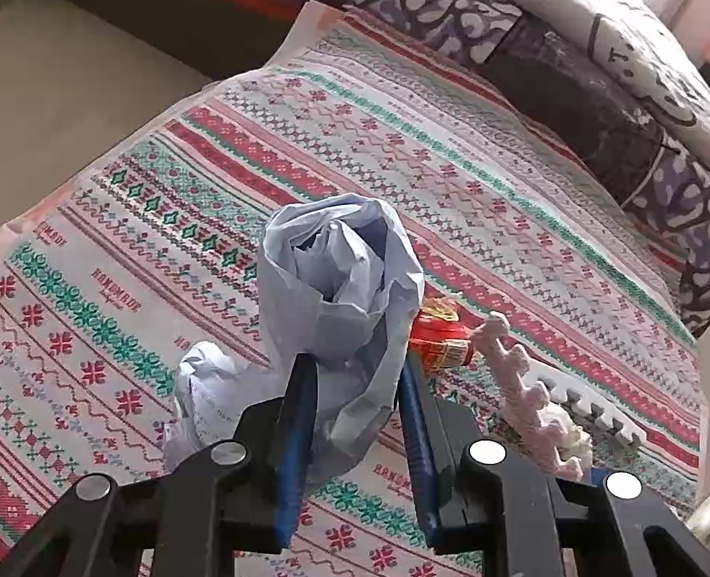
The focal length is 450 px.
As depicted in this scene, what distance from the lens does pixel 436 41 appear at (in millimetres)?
516

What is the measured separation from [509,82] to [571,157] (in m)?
0.125

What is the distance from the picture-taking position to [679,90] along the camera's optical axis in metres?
0.513

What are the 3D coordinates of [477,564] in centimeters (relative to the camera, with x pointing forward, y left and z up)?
(24.2, -7.7, -17.9)

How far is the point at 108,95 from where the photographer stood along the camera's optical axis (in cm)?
69.8

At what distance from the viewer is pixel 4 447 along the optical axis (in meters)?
0.184

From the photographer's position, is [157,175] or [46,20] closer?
[157,175]

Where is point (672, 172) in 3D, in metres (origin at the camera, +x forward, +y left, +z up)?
(0.493, -0.440, 0.153)

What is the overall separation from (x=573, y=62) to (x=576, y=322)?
37.0cm

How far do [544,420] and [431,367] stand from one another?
86 mm

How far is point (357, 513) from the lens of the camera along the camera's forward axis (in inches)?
9.45

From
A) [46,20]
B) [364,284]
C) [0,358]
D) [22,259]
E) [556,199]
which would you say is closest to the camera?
[364,284]

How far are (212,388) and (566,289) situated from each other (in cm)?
35.5

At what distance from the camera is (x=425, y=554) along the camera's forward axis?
237 mm

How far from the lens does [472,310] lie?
343mm

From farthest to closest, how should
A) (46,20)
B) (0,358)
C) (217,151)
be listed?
(46,20)
(217,151)
(0,358)

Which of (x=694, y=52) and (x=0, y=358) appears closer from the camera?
(x=0, y=358)

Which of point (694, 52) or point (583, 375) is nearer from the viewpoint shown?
point (583, 375)

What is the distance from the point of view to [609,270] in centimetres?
41.7

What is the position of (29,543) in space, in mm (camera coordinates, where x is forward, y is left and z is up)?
(49, 52, -42)

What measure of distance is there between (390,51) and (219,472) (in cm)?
54.6

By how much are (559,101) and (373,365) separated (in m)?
0.543

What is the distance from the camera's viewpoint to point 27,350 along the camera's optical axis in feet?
0.709
